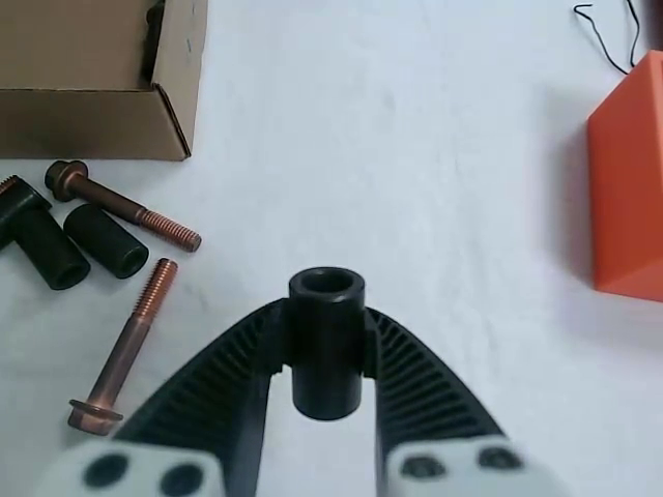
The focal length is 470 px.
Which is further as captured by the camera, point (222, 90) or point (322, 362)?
point (222, 90)

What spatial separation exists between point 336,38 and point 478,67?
0.268ft

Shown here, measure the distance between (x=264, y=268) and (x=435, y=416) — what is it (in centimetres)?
13.8

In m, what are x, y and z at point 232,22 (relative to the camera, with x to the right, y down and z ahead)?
(-0.061, -0.128, 0.264)

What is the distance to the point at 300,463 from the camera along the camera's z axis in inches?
7.41

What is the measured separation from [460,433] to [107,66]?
0.25 metres

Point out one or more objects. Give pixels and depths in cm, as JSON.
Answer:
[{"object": "upright black sleeve", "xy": [326, 357], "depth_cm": 12.5}]

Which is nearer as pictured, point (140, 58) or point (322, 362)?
point (322, 362)

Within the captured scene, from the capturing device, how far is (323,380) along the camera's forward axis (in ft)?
0.42

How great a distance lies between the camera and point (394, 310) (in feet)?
0.70

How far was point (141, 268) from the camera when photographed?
21.2cm

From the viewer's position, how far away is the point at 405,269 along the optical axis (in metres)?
0.22

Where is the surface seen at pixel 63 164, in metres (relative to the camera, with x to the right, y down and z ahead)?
(-0.124, -0.038, 0.210)

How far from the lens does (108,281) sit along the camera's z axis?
20.8 centimetres

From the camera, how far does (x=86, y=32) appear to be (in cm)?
25.4

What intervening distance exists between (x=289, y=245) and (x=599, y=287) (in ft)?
0.48

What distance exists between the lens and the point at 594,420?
0.20 m

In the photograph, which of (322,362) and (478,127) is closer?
(322,362)
